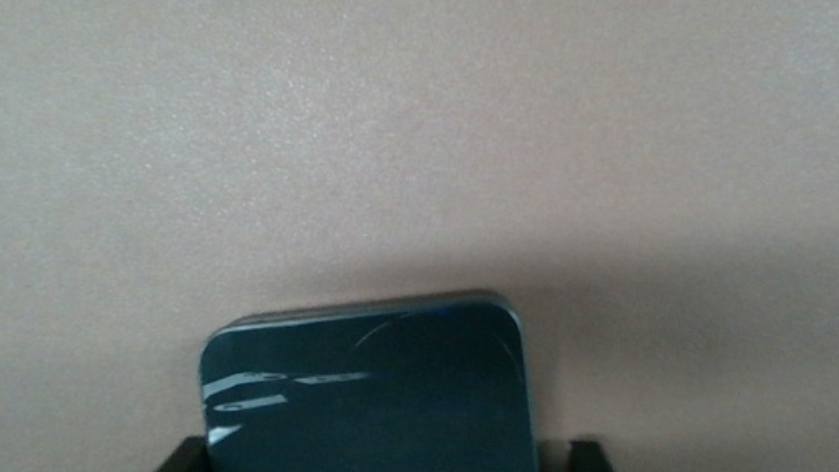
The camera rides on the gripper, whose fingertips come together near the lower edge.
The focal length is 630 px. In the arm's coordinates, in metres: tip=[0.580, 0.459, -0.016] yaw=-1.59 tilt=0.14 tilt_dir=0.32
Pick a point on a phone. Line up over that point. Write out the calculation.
Phone: at (369, 430)
Spot straight below the gripper: (399, 458)
Offset right in the image ≈ -0.003 m
Offset up in the image ≈ 0.016 m
Image right, in the arm's axes = (cos(yaw), sin(yaw)) = (cos(-1.59), sin(-1.59)) = (-0.019, -1.000)
Image up, in the arm's axes = (-sin(yaw), cos(yaw)) = (1.000, -0.019)
Move = offset right * image right + offset up * image up = -0.003 * (-0.019, -1.000) + 0.016 * (1.000, -0.019) = (0.016, 0.003) m
Goal = tip + move = (0.580, 0.459) + (0.016, 0.003) = (0.596, 0.462) m
Length of the move = sqrt(0.016^2 + 0.003^2) = 0.016 m
Lined up to begin with (within 0.02 m)? 0.016 < 0.02, so yes
